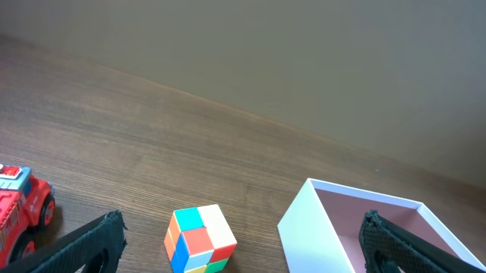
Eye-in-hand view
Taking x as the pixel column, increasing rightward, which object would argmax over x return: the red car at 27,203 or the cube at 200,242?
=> the cube
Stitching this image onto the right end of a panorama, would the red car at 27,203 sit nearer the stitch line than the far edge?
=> yes
